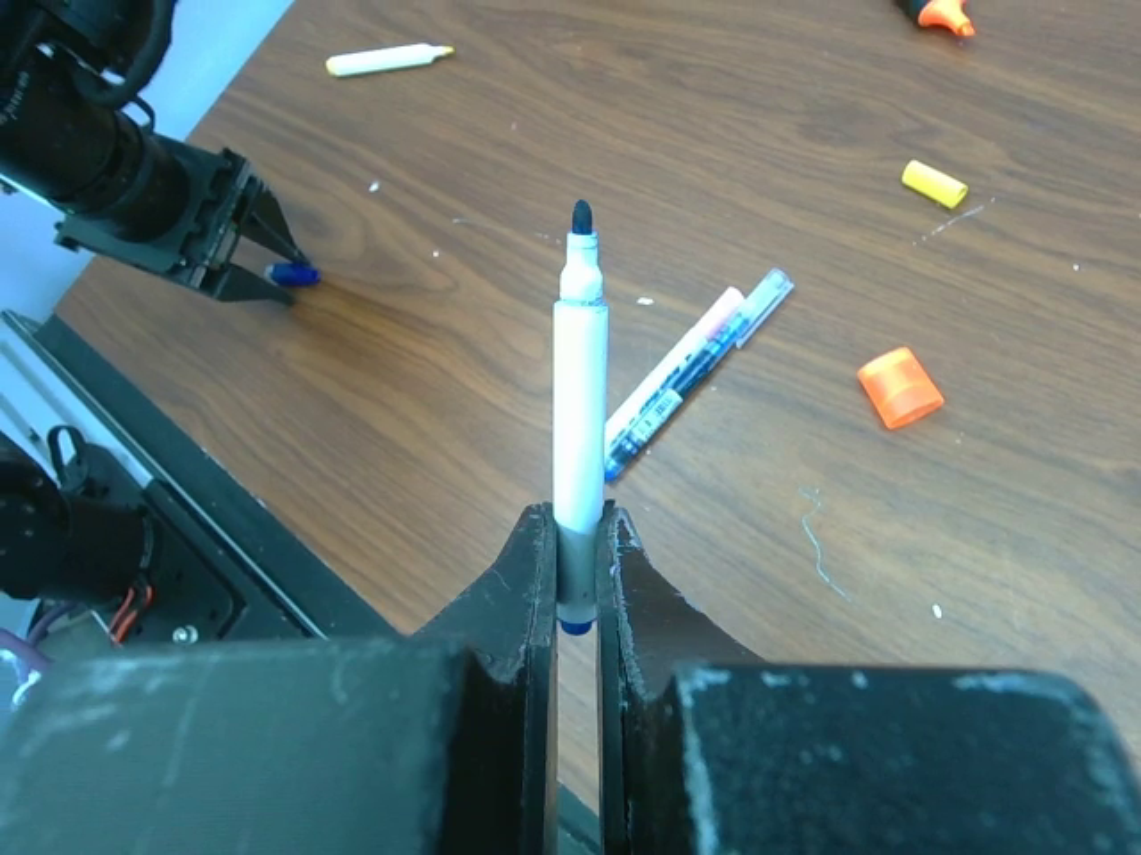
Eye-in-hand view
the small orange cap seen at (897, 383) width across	0.026 metres.
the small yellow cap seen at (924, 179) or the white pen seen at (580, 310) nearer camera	The white pen.
